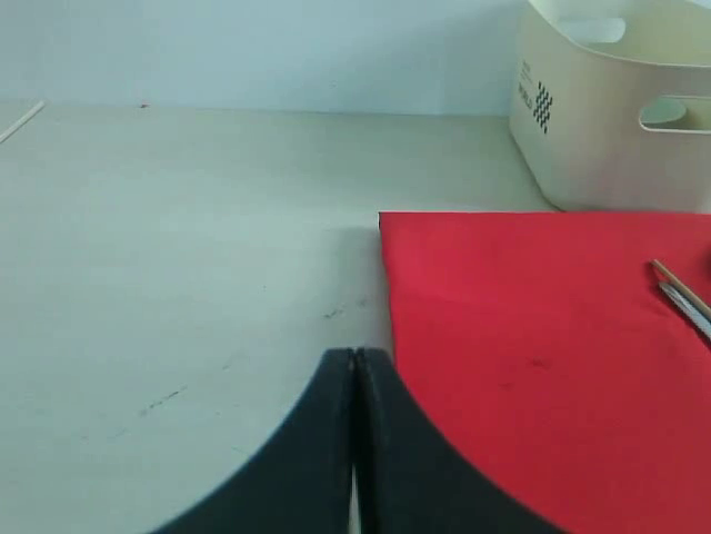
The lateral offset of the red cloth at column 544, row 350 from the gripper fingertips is five inches to the right.
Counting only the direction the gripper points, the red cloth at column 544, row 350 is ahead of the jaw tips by eight inches.
